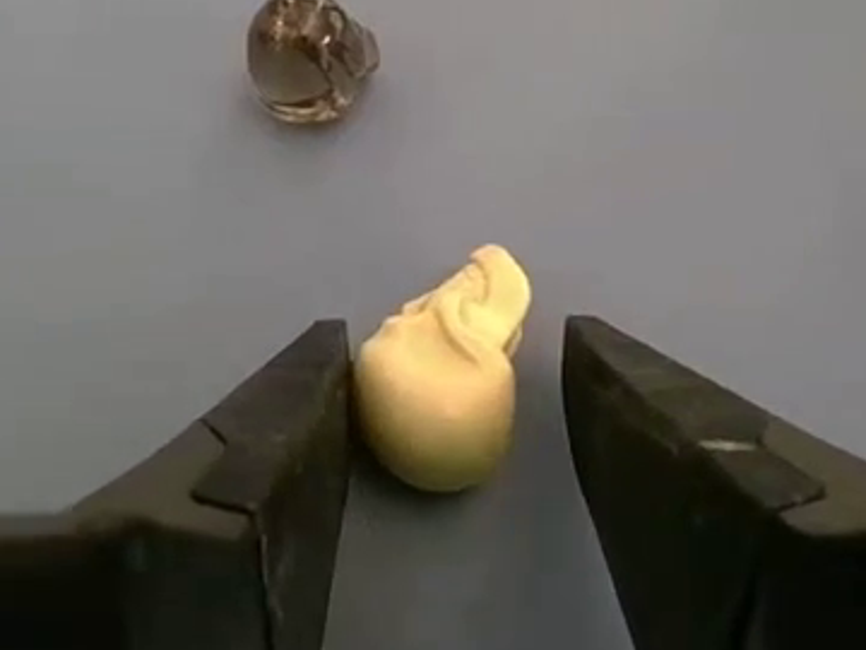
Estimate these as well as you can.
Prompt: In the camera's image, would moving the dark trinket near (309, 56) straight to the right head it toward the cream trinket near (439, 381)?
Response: yes

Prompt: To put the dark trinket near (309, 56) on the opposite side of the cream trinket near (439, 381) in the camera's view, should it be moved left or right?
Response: right

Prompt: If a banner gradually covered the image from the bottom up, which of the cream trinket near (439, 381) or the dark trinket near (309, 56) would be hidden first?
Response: the cream trinket

